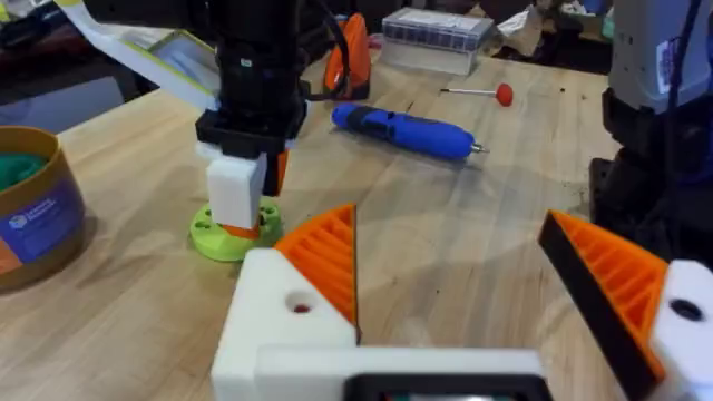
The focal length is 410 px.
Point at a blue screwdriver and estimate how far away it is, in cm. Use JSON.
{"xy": [437, 138], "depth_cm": 52.8}
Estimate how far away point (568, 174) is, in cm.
53.2
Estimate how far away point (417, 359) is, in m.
0.100
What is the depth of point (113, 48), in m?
0.280
